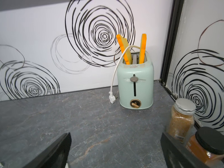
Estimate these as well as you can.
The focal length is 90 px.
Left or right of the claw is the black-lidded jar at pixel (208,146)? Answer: right
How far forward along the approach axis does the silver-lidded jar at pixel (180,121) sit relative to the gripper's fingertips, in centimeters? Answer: 10.7
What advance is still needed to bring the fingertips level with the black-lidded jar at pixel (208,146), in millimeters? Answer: 41
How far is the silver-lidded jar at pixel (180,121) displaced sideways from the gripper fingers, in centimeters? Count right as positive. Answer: 15.8
